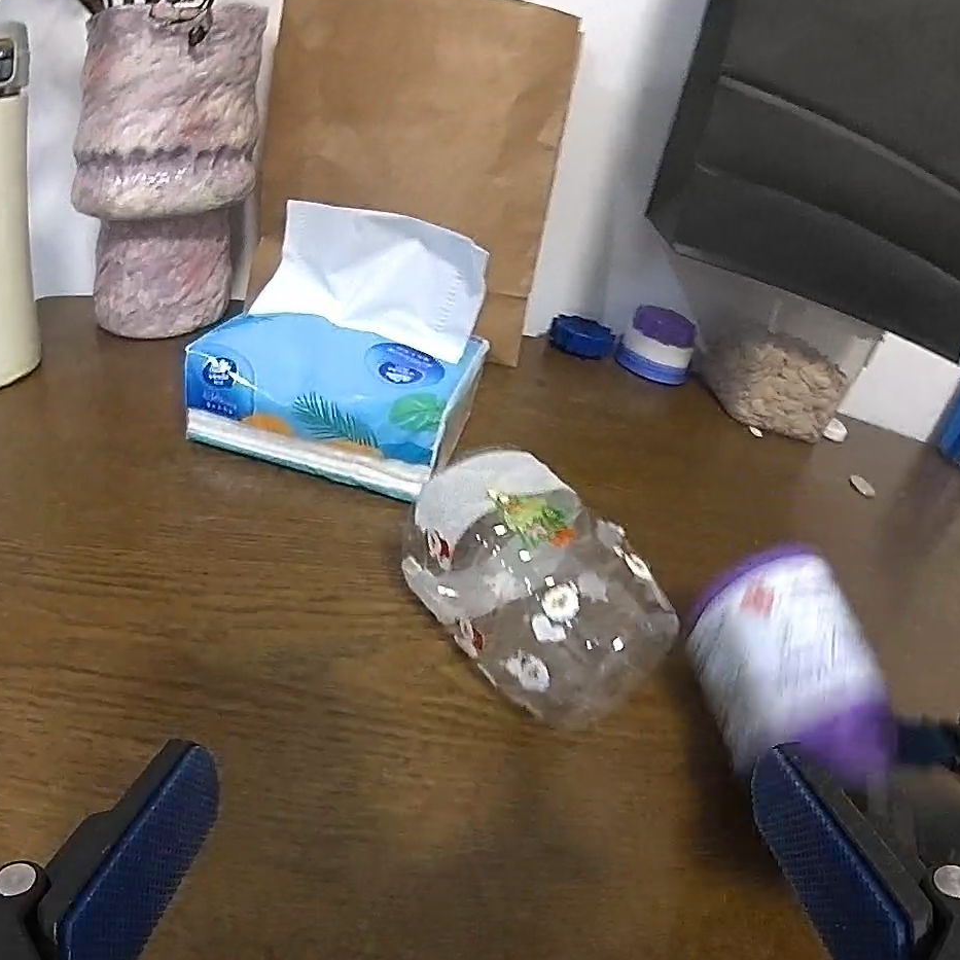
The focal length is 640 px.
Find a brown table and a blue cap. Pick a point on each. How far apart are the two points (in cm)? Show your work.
Brown table: at (332, 935), depth ≈ 15.6 cm
Blue cap: at (581, 334), depth ≈ 48.3 cm
Offset across the image ≈ 31.4 cm
Depth offset = 48.3 - 15.6 = 32.7 cm
Total distance = sqrt(offset across the image^2 + depth offset^2) = sqrt(31.4^2 + 32.7^2) = 45.3 cm
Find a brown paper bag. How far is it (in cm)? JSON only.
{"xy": [415, 154], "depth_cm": 35.6}
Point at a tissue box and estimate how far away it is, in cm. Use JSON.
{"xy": [332, 399], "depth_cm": 27.2}
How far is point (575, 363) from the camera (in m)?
0.48
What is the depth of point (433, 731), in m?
0.22
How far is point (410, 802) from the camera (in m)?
0.19
